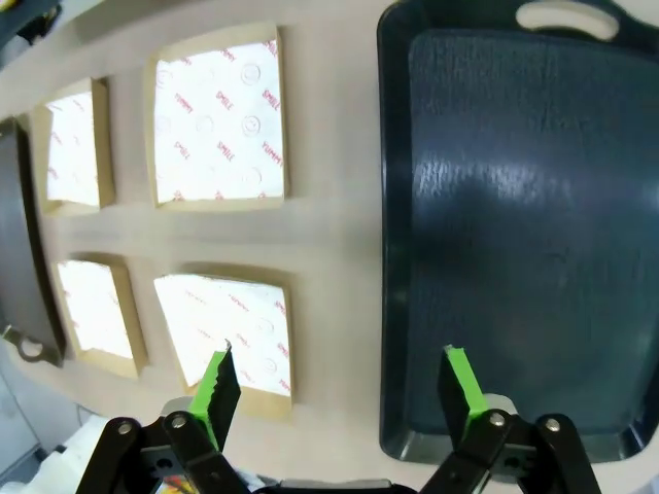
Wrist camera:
For this image, determine the depth of the black tray at (516, 205). Report lengths in cm. -> approx. 24.7 centimeters
please estimate depth for the surface at (80, 64)
Report lengths in cm. -> approx. 32.8 centimeters
How far away from the viewer does the surface at (396, 395) sit, in cm? -> approx. 31.1 centimeters
how far is it the black tray at (516, 205) to the surface at (396, 395)
Report lengths in cm. -> approx. 19.0 centimeters
Give the 3D distance separating the surface at (35, 355) and the surface at (615, 226). Report lengths in cm. -> approx. 81.4 centimeters
